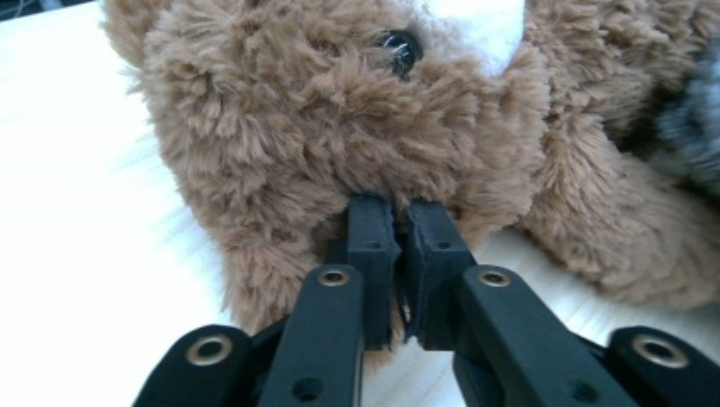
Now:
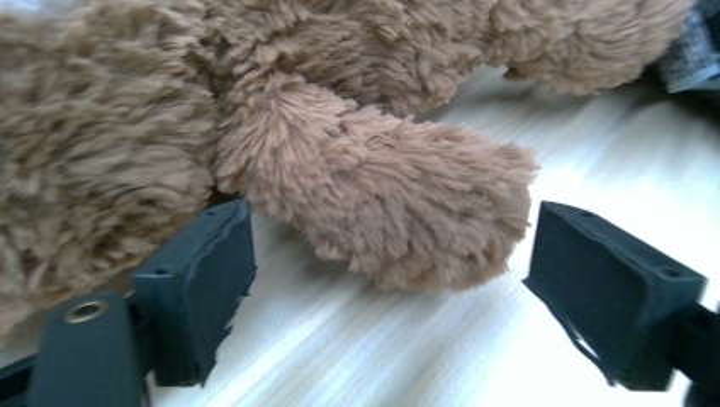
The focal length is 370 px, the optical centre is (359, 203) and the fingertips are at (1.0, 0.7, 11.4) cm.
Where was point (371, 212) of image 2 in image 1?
[647, 241]
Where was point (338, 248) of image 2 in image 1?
[599, 263]
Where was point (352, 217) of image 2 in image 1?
[628, 243]
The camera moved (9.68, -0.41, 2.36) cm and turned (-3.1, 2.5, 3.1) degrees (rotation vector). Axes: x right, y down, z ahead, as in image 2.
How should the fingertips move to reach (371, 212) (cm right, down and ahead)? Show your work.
In image 1: (647, 241)
Lens distortion: small
Corrected for the turn = (647, 241) rotated by (3.1, -2.5, -3.1) degrees = (622, 205)
Parallax in x = 622 - 371 = 251 px
Pixels from centre = 622 - 359 = 263 px
Depth = (focal length * move right - pixels from centre * move ahead) / parallax = (370 * 9.68 - 263 * 2.36) / 251 = (3581.6 - 620.68) / 251 = 2960.92 / 251 = 11.8 cm
Right of the camera = (x - centre x) * depth / focal length = (371 - 359) * 11.8 / 370 = 0.4 cm
Down from the camera = (y - centre y) * depth / focal length = (212 - 203) * 11.8 / 370 = 0.3 cm
From the fingertips = (right, down, depth) - fingertips = (0.4, 0.3, 11.8) - (1.0, 0.7, 11.4) = (-0.6, -0.4, 0.4) cm
Between the fingers? maybe
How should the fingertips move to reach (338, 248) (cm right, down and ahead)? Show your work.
In image 1: (599, 263)
Lens distortion: small
Corrected for the turn = (599, 263) rotated by (3.1, -2.5, -3.1) degrees = (578, 229)
Parallax in x = 578 - 338 = 240 px
Pixels from centre = 578 - 359 = 219 px
Depth = (focal length * move right - pixels from centre * move ahead) / parallax = (370 * 9.68 - 219 * 2.36) / 240 = (3581.6 - 516.84) / 240 = 3064.76 / 240 = 12.8 cm
Right of the camera = (x - centre x) * depth / focal length = (338 - 359) * 12.8 / 370 = -0.7 cm
Down from the camera = (y - centre y) * depth / focal length = (248 - 203) * 12.8 / 370 = 1.6 cm
From the fingertips = (right, down, depth) - fingertips = (-0.7, 1.6, 12.8) - (1.0, 0.7, 11.4) = (-1.7, 0.9, 1.4) cm
Between the fingers? maybe
